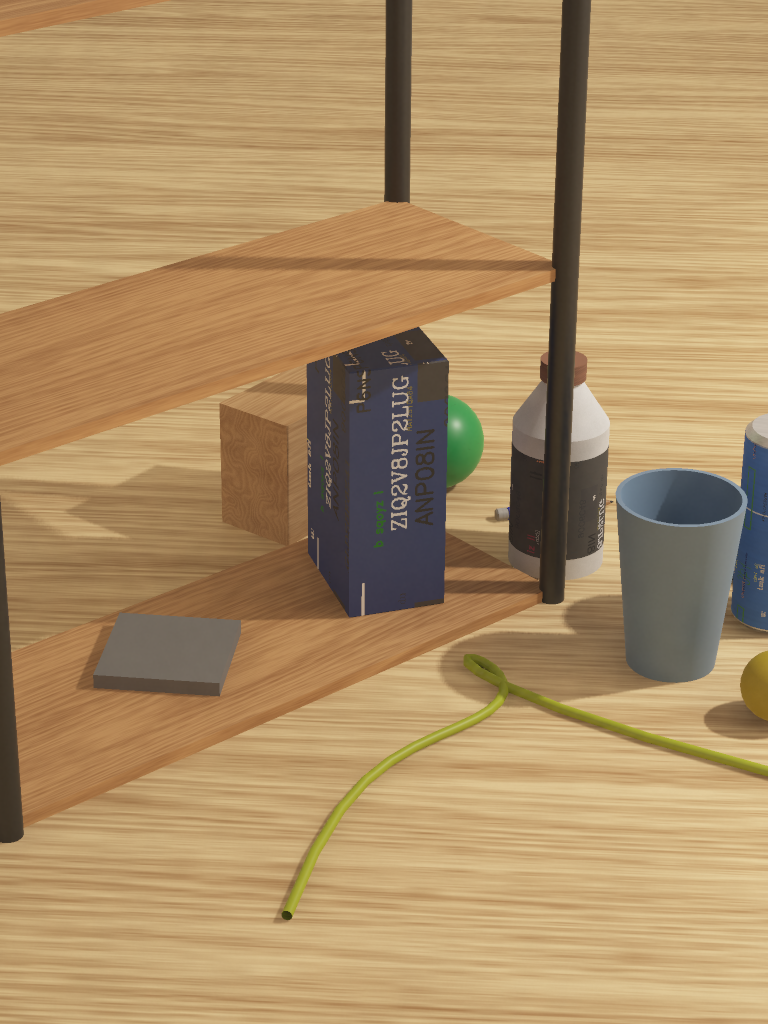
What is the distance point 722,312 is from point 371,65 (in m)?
0.74

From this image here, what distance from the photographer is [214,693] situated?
4.910 ft

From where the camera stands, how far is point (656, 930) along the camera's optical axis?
4.287 feet

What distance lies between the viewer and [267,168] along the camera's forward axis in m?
2.36

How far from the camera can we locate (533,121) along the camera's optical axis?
2.49 m

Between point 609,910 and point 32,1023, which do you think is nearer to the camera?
point 32,1023

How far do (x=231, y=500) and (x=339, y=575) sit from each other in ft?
0.47

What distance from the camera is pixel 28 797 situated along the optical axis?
1.40 metres

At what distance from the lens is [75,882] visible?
4.399 ft

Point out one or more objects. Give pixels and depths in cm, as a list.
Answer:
- box (379, 473): 154.3 cm

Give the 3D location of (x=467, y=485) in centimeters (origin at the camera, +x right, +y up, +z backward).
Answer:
(5.9, 1.9, -176.9)

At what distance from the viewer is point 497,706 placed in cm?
149.6

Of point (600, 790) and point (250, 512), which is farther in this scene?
point (250, 512)

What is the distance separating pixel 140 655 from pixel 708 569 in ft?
1.14

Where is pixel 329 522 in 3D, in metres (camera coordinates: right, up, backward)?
(-0.035, -0.007, -1.596)

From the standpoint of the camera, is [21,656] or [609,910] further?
[21,656]

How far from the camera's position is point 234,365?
138.3 centimetres

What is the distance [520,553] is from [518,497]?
0.130ft
